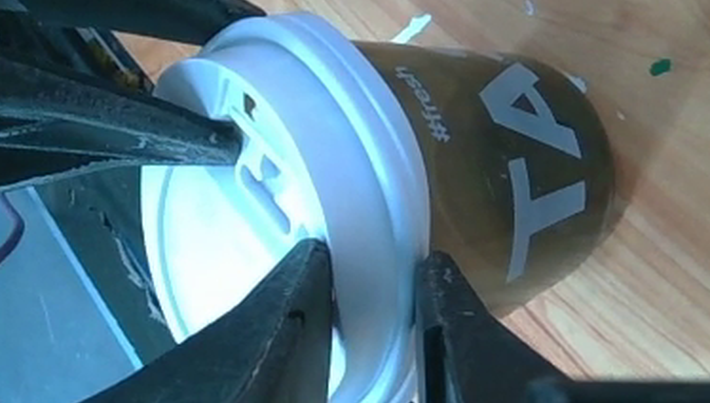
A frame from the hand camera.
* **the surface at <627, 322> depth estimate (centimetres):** 22.1
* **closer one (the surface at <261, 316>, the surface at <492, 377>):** surface at <492, 377>
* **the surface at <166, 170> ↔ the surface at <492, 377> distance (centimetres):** 11.9
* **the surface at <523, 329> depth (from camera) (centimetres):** 25.1
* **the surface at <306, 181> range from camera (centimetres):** 14.3
